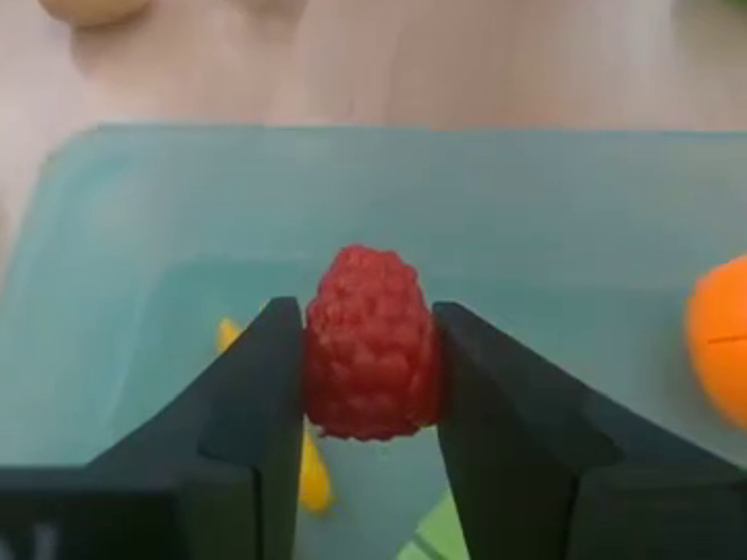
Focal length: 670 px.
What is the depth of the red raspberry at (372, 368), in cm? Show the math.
Physical size ≈ 2.8 cm
Endpoints: (372, 249), (372, 438)
Size in pixels = 438 - 249 = 189 px
Depth = focal length × physical size / size in pixels = 670 × 2.8 / 189 = 9.9 cm
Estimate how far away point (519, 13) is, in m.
0.291
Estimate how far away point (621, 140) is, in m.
0.250
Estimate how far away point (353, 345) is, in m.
0.094
